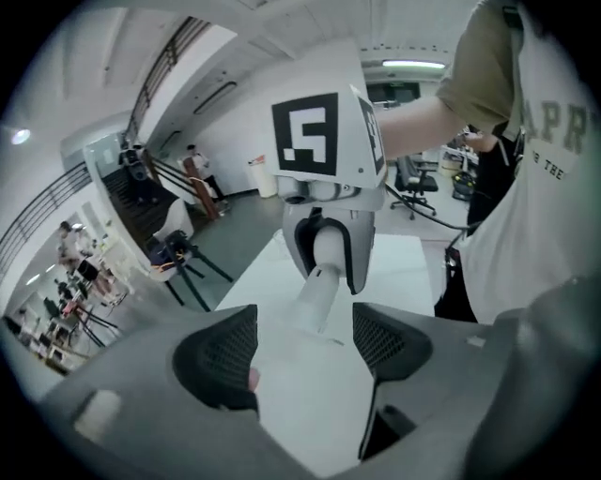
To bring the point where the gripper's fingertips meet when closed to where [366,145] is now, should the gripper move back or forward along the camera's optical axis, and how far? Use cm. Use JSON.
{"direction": "back", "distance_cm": 2.7}

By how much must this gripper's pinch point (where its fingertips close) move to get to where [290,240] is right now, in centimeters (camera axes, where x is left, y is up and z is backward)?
(2.2, 4.7, -5.9)

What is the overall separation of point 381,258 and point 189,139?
4.795 m

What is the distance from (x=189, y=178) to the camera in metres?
2.013

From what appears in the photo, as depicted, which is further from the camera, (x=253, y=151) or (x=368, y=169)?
(x=253, y=151)

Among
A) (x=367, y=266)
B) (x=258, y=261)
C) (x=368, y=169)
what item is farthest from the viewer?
(x=258, y=261)

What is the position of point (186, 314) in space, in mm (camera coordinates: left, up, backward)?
(1031, -710, -954)

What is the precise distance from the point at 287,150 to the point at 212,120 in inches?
155.83

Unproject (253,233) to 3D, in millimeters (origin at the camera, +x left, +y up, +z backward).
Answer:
(646, 15, -1799)

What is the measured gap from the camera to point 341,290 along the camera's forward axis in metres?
0.361

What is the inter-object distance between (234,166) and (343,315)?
3785 millimetres

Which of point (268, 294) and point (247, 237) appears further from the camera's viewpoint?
point (247, 237)

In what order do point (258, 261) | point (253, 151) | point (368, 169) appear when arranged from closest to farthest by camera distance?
1. point (368, 169)
2. point (258, 261)
3. point (253, 151)

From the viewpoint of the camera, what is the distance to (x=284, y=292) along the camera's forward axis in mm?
400

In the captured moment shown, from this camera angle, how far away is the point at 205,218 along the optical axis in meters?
2.608

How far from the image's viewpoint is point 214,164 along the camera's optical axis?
314.6 cm

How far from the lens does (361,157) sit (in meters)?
0.089

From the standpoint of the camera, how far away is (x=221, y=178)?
3.404m

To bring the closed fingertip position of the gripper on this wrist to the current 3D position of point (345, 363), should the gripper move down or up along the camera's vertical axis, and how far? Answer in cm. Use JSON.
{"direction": "down", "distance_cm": 20.5}

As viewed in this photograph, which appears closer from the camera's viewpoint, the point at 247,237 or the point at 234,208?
the point at 247,237

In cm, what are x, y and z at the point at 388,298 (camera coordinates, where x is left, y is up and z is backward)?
(-21.3, -15.9, -30.4)

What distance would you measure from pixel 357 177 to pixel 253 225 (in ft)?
6.664

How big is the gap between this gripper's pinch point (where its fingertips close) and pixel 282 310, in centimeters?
29.2

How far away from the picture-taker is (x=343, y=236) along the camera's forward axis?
140 millimetres

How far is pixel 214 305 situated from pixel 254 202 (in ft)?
7.284

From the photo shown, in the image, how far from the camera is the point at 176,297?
96.9 cm

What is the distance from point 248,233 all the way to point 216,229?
82.4 cm
